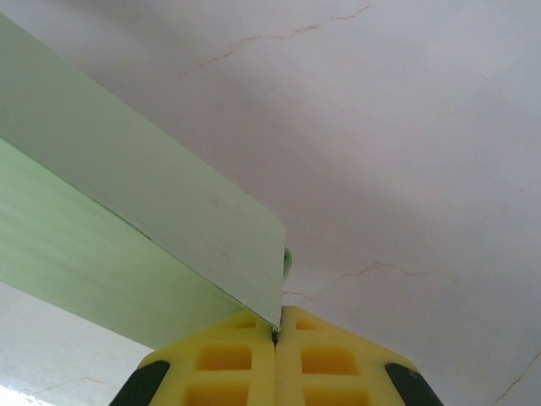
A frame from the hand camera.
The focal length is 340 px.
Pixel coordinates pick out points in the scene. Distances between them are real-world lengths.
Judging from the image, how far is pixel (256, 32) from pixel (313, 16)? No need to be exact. 0.04 m
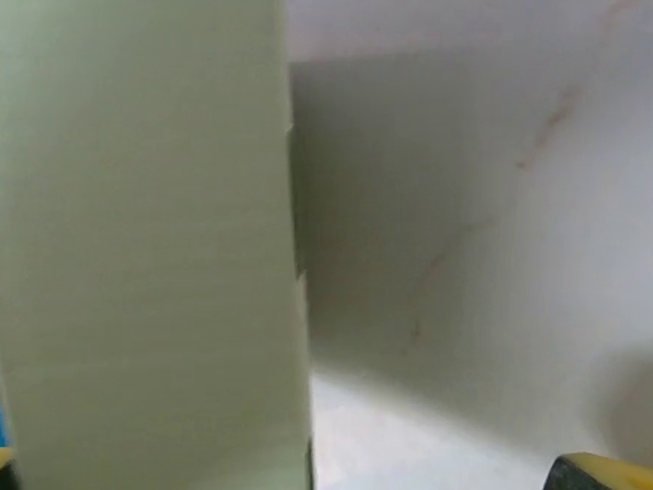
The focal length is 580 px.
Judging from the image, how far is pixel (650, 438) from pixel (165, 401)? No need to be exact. 0.07 m
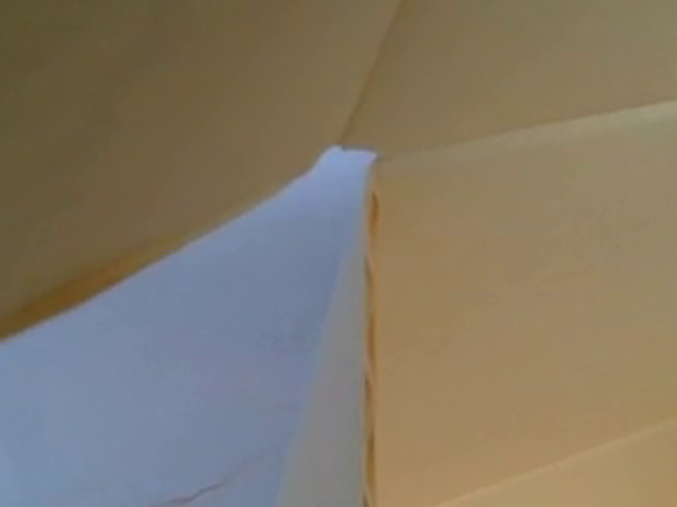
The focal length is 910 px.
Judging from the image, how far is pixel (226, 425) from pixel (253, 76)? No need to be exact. 0.16 m
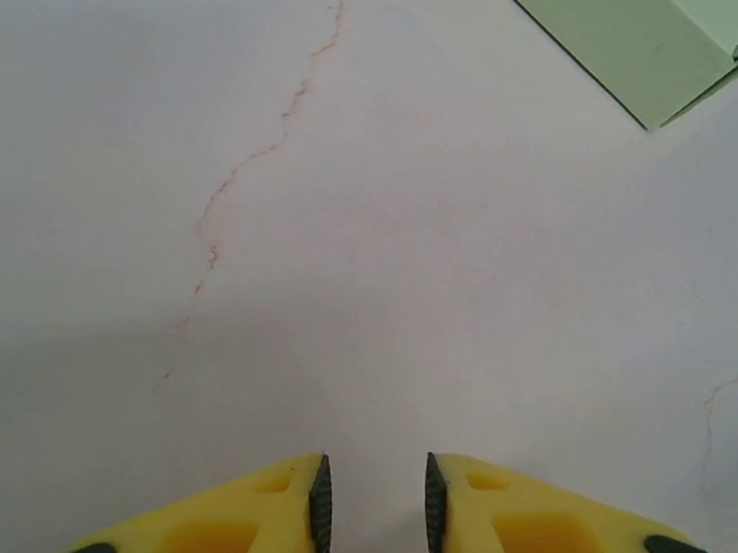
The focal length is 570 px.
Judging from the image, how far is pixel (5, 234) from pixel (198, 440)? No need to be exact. 0.06 m
